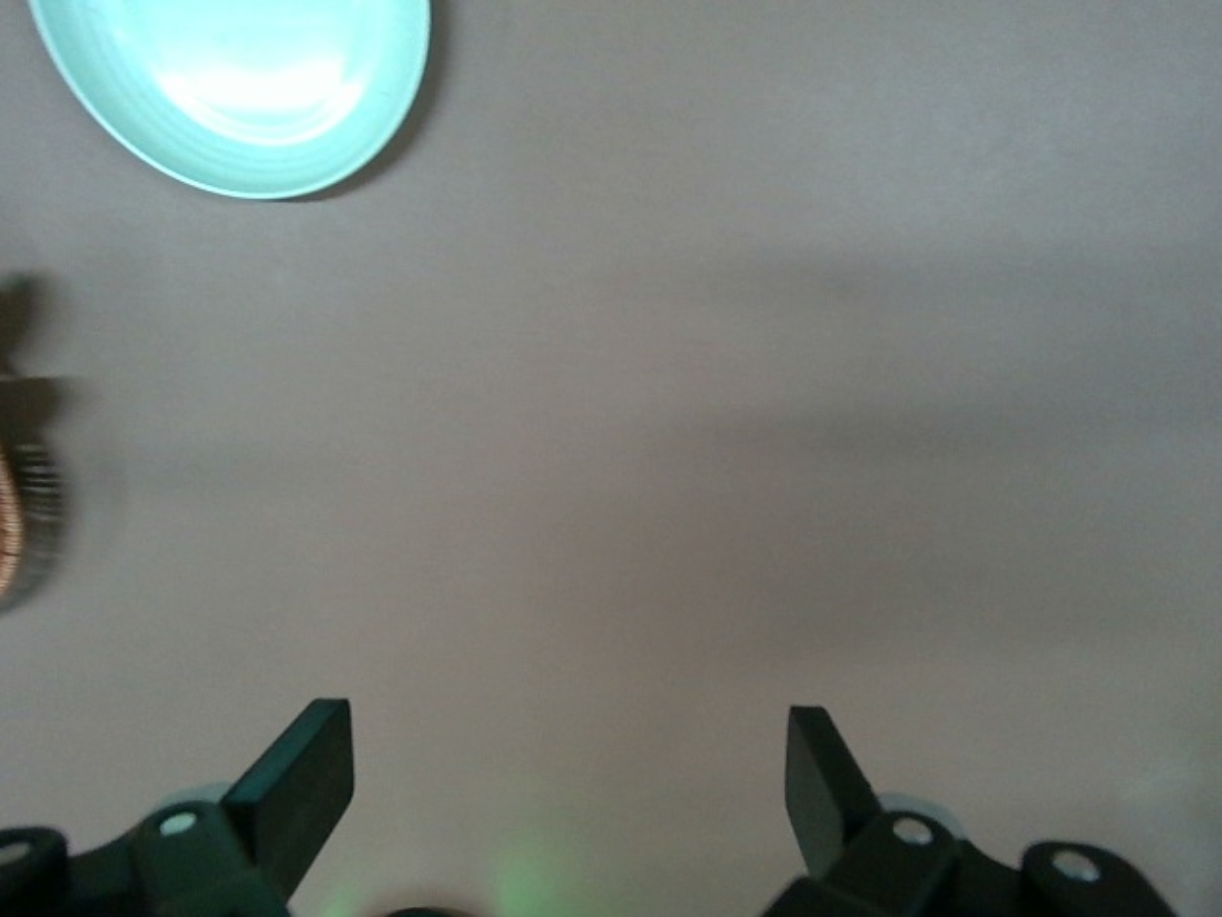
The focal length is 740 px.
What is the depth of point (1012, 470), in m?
0.532
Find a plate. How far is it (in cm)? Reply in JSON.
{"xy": [243, 96], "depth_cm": 40.9}
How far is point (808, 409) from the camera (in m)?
0.504
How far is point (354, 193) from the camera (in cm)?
43.5
